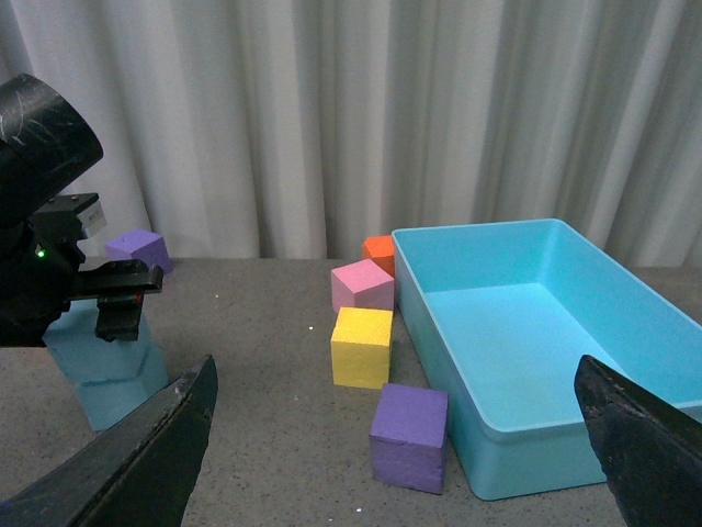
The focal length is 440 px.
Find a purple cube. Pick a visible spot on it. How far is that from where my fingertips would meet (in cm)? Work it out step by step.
Where the fingertips would meet: pixel (385, 367), depth ~ 10.0 cm
Purple cube: pixel (408, 430), depth ~ 34.5 cm
Ahead = object depth - fingertip depth = 34.5 - 10.0 = 24.5 cm
Right of the fingertips ~ 3.7 cm
Down from the fingertips ~ 10.6 cm
Straight-line distance = sqrt(ahead**2 + right**2 + down**2) = sqrt(24.5**2 + 3.7**2 + 10.6**2) = 26.9 cm
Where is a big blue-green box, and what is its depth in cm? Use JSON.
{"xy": [506, 302], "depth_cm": 60.0}
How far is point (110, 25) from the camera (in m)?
0.568
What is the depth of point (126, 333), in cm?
32.7
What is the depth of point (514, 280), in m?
0.634
